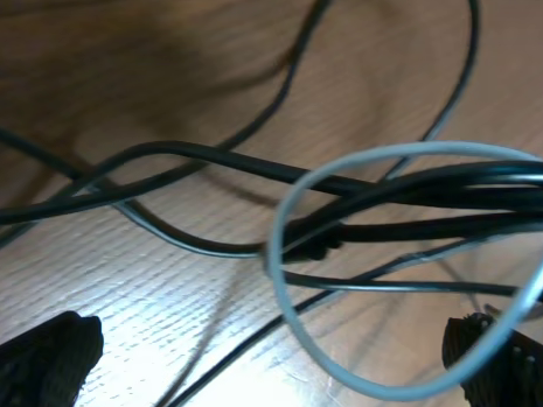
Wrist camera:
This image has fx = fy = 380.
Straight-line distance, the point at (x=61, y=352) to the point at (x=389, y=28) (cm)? 21.0 centimetres
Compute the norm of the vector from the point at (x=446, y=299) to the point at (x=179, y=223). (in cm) 18.0 centimetres
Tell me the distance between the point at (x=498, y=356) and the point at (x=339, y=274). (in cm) 12.9 centimetres
